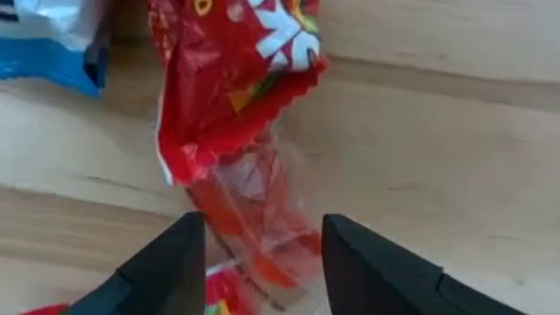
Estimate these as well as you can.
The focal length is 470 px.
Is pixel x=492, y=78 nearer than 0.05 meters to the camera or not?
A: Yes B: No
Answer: B
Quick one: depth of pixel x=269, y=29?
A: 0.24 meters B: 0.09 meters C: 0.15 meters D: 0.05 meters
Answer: B
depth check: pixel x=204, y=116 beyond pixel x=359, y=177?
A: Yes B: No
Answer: B
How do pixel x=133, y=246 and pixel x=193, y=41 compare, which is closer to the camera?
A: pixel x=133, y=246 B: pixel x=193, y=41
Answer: B
